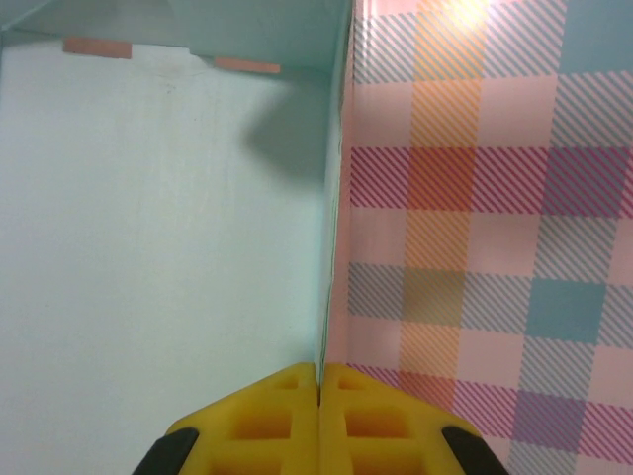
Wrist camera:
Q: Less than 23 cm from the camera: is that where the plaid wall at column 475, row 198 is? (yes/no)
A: No.
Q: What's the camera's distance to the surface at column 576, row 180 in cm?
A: Approx. 50.3 cm.
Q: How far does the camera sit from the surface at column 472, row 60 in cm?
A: Approx. 50.8 cm.
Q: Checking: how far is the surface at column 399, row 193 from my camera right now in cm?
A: Approx. 56.9 cm.
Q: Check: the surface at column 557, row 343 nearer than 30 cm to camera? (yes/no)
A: No.
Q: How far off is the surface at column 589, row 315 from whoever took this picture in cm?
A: Approx. 53.0 cm.
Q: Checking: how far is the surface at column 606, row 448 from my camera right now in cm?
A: Approx. 56.0 cm.
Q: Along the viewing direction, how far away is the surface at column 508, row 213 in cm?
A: Approx. 53.3 cm.
